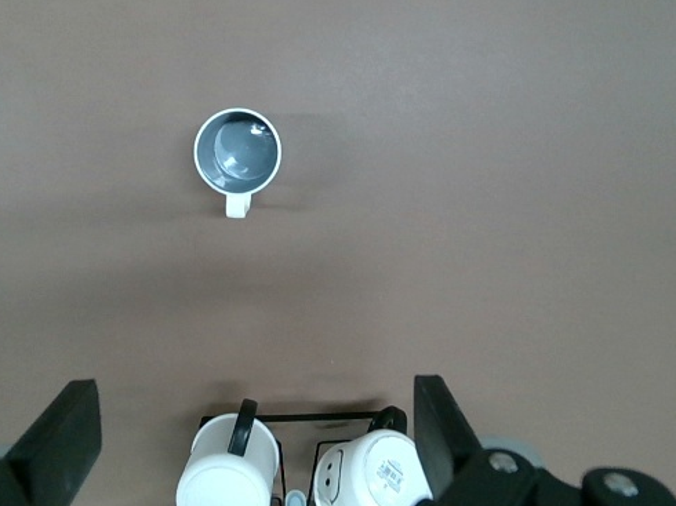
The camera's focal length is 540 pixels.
up/down move to align with the cup near (236, 142) (tool frame) ... Up 6.5 cm
distance from fingertips to the white mug near (367, 476) ... 37.1 cm
the cup near (236, 142) sideways correction ... Left 4.8 cm
